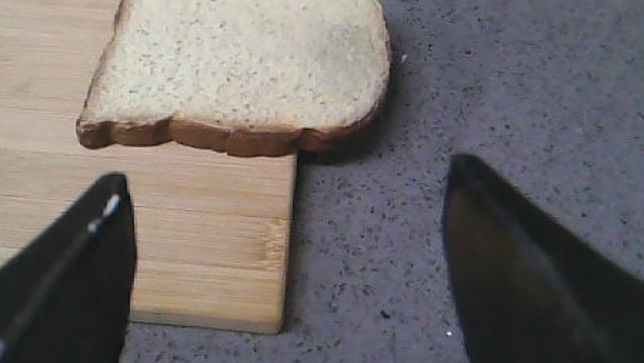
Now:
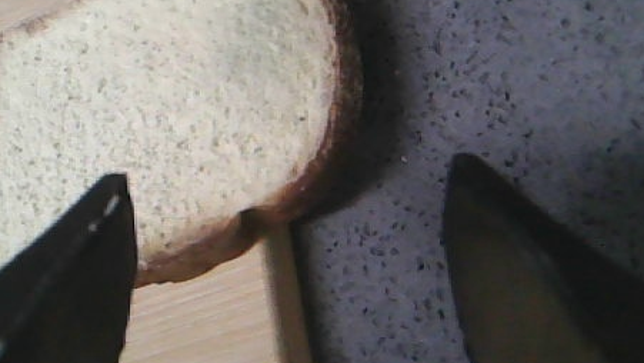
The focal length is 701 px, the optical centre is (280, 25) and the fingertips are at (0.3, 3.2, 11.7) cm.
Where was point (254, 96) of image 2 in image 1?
[329, 75]
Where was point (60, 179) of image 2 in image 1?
[177, 62]
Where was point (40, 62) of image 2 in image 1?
out of view
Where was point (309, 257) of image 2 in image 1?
[303, 182]
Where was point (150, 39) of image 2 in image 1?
[266, 15]
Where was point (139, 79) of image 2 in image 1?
[252, 33]
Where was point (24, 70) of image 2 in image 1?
out of view
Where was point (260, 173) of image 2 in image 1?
[322, 114]
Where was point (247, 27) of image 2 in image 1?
[335, 39]
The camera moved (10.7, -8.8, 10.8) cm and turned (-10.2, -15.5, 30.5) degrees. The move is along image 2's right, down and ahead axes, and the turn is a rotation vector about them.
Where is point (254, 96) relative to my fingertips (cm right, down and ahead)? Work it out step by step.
Match in image 1: (329, 75)
Lens distortion: small
With the camera's turn undone = (329, 75) rotated by (10.2, 15.5, -30.5) degrees = (507, -132)
Shift in x = 507 − 254 = 253 px
Pixels from centre = 507 − 280 = 227 px
Depth = (focal length × move right − pixels from centre × move ahead) / shift = (701 × 10.7 − 227 × 10.8) / 253 = (7500.7 − 2451.6) / 253 = 5049.1 / 253 = 20.0 cm
Right of the camera = (x − centre x) × depth / focal length = (254 − 280) × 20.0 / 701 = -0.7 cm
Down from the camera = (y − centre y) × depth / focal length = (96 − 25) × 20.0 / 701 = 2.0 cm
From the fingertips = (right, down, depth) − fingertips = (-0.7, 2.0, 20.0) − (0.3, 3.2, 11.7) = (-1.0, -1.2, 8.3) cm
Between the fingers? no
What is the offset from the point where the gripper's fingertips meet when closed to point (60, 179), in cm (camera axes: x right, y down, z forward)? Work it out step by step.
Match in image 1: (177, 62)
Lens distortion: small
With the camera's turn undone = (177, 62) rotated by (10.2, 15.5, -30.5) degrees = (360, -61)
Shift in x = 360 − 60 = 300 px
Pixels from centre = 360 − 280 = 80 px
Depth = (focal length × move right − pixels from centre × move ahead) / shift = (701 × 10.7 − 80 × 10.8) / 300 = (7500.7 − 864) / 300 = 6636.7 / 300 = 22.1 cm
Right of the camera = (x − centre x) × depth / focal length = (60 − 280) × 22.1 / 701 = -6.9 cm
Down from the camera = (y − centre y) × depth / focal length = (179 − 25) × 22.1 / 701 = 4.9 cm
From the fingertips = (right, down, depth) − fingertips = (-6.9, 4.9, 22.1) − (0.3, 3.2, 11.7) = (-7.2, 1.7, 10.4) cm
Between the fingers? no
